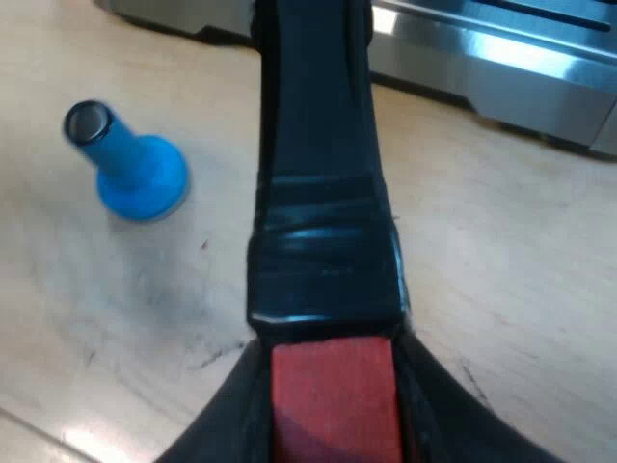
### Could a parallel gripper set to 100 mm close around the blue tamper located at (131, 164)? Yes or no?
Yes

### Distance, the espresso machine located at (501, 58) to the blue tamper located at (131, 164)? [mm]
186 mm

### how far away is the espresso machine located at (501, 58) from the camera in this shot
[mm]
276 mm

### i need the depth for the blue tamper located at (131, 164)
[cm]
29.7 cm

